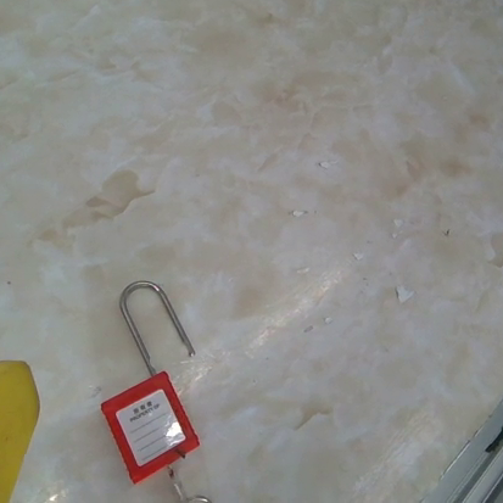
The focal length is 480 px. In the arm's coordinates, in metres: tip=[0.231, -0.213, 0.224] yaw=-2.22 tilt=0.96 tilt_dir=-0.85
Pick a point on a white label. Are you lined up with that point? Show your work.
White label: at (149, 423)
Going straight down, the gripper lands at: (175, 434)
Offset right in the picture ≈ -0.014 m
Offset up in the picture ≈ 0.006 m
Picture right, in the arm's axes = (cos(yaw), sin(yaw)) = (cos(-2.22), sin(-2.22)) = (-0.605, -0.797)
Picture up, in the arm's axes = (-sin(yaw), cos(yaw)) = (0.797, -0.605)
Move = offset right · picture right + offset up · picture up = -0.014 · (-0.605, -0.797) + 0.006 · (0.797, -0.605) = (0.013, 0.008) m
Goal = tip + move = (0.231, -0.213) + (0.013, 0.008) = (0.244, -0.205) m
Length of the move = √(0.013² + 0.008²) = 0.015 m
Lined up (within 0.02 m)? 0.015 < 0.02, so yes
